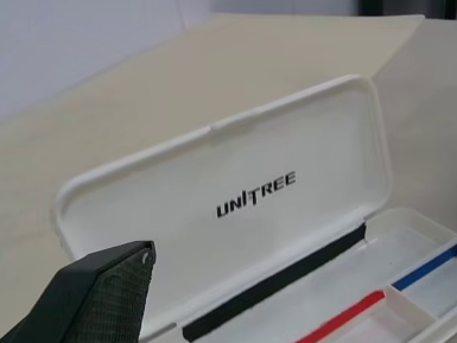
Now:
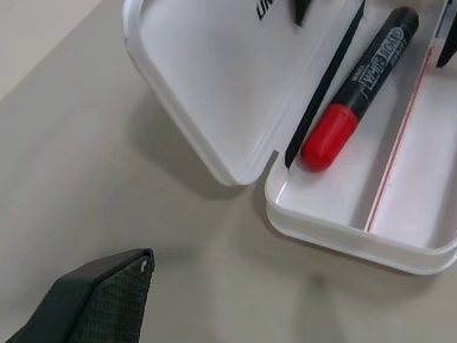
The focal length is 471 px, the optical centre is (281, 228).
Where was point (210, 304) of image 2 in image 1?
out of view
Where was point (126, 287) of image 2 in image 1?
on the gripper
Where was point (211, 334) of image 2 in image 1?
out of view
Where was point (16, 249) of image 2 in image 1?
out of view
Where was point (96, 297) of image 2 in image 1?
on the gripper
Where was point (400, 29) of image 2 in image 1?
out of view
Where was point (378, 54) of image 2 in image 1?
out of view
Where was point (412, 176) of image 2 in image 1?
out of view
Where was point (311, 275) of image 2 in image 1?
out of view
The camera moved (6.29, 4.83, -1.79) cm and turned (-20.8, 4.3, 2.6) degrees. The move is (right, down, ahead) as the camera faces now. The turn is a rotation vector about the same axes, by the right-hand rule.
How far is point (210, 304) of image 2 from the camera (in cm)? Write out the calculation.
Same point in image 1: out of view, so can't triangulate
Depth: about 19.5 cm
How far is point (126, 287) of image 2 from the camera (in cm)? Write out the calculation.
Same point in image 1: it moves with the camera, so can't triangulate
Depth: about 8.7 cm
